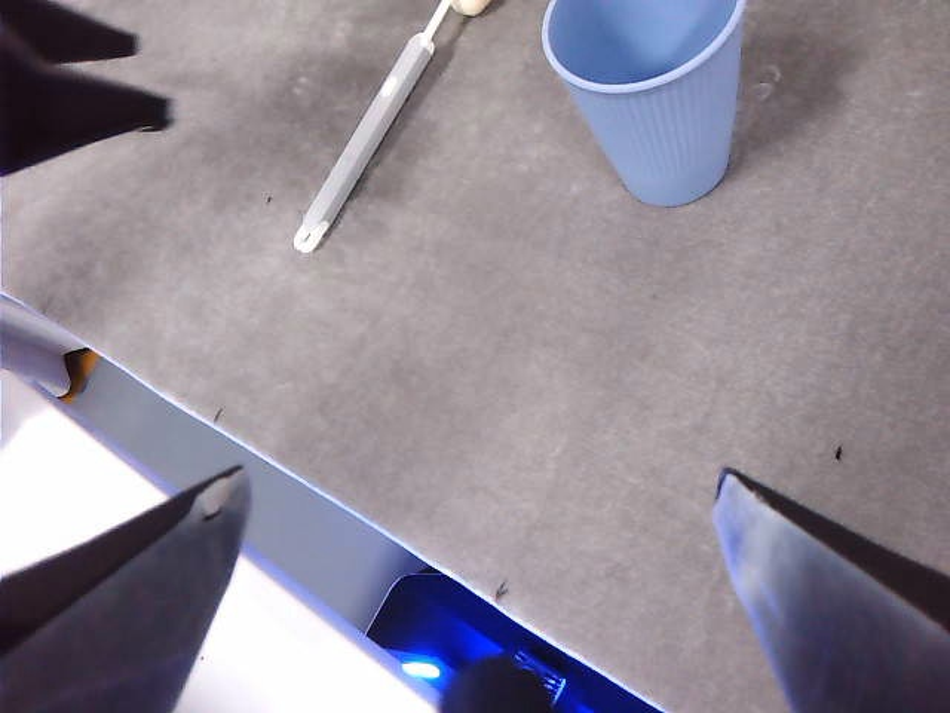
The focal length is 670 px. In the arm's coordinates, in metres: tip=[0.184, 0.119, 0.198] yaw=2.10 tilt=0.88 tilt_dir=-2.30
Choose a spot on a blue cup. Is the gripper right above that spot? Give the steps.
Blue cup: at (658, 119)
Spot straight below the gripper: (630, 593)
Gap right in the picture ~ 0.041 m
Gap up in the picture ~ 0.177 m
Picture right, in the arm's axes = (cos(yaw), sin(yaw)) = (cos(2.10), sin(2.10)) = (-0.505, 0.863)
Picture up, in the arm's axes = (-sin(yaw), cos(yaw)) = (-0.863, -0.505)
Move = gap right * picture right + gap up * picture up = 0.041 * (-0.505, 0.863) + 0.177 * (-0.863, -0.505) = (-0.173, -0.054) m
Target = tip + move = (0.184, 0.119) + (-0.173, -0.054) = (0.011, 0.065) m
Distance to move = sqrt((-0.173)**2 + (-0.054)**2) = 0.181 m
Lined up (within 0.02 m)? 0.181 >= 0.02, so no
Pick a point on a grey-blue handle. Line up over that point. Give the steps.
Grey-blue handle: at (410, 66)
Spot straight below the gripper: (630, 593)
Gap right in the picture ~ -0.116 m
Gap up in the picture ~ 0.341 m
Picture right, in the arm's axes = (cos(yaw), sin(yaw)) = (cos(2.10), sin(2.10)) = (-0.505, 0.863)
Picture up, in the arm's axes = (-sin(yaw), cos(yaw)) = (-0.863, -0.505)
Move = gap right * picture right + gap up * picture up = -0.116 * (-0.505, 0.863) + 0.341 * (-0.863, -0.505) = (-0.236, -0.272) m
Target = tip + move = (0.184, 0.119) + (-0.236, -0.272) = (-0.052, -0.153) m
Distance to move = sqrt((-0.236)**2 + (-0.272)**2) = 0.360 m
Lined up to begin with (within 0.02 m)? 0.360 >= 0.02, so no
